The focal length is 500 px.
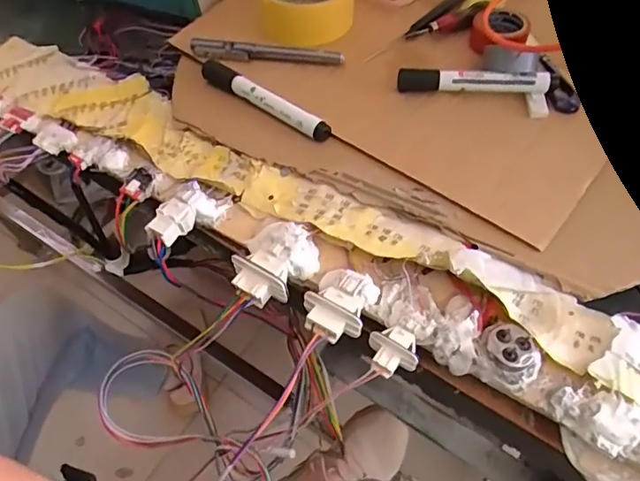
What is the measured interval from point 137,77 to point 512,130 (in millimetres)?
329

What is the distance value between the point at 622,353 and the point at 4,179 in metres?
0.473

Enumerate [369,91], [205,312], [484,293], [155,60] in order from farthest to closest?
1. [205,312]
2. [155,60]
3. [369,91]
4. [484,293]

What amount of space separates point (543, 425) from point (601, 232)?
5.47 inches

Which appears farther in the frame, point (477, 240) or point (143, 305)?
point (143, 305)

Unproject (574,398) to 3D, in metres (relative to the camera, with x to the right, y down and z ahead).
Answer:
(0.148, 0.092, 0.291)

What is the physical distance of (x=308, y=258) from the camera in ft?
1.127

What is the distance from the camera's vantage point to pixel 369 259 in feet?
1.136

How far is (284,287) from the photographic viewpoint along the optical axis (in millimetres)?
323

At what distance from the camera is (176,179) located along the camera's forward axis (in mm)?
393

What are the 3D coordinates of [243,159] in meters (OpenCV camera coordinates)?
(-0.060, -0.063, 0.390)

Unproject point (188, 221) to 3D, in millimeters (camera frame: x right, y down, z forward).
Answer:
(-94, -14, 357)

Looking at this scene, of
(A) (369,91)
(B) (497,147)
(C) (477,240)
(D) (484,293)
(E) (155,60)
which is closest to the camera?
(D) (484,293)

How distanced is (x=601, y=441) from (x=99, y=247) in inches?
17.89

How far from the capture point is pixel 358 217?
14.37 inches

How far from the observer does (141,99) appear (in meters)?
0.440

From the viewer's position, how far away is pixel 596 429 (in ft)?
0.917

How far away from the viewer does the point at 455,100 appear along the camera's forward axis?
42.5cm

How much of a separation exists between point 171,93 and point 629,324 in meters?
0.395

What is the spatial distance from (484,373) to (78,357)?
650 mm

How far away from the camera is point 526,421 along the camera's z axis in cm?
31.2

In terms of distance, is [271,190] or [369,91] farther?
[369,91]

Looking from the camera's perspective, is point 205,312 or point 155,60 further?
point 205,312
